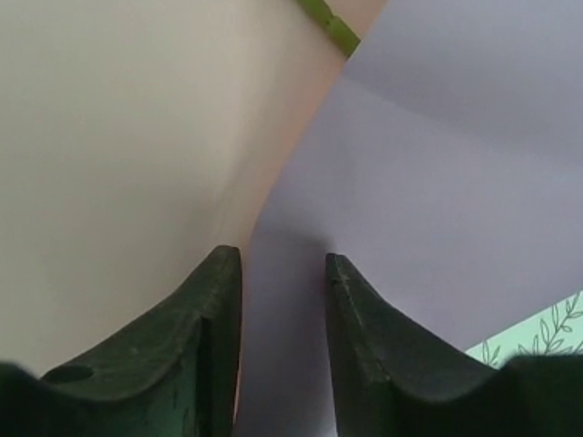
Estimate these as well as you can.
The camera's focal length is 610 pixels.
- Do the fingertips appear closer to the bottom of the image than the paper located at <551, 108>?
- yes
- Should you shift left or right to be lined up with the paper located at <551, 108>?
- right
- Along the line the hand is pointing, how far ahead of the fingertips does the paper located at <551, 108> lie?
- ~3.9 centimeters
